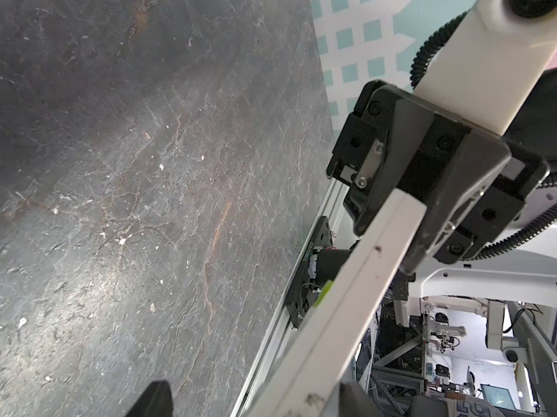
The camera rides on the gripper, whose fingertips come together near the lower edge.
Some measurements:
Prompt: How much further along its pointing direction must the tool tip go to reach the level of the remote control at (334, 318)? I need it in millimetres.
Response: 13

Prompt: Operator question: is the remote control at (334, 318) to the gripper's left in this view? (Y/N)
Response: N

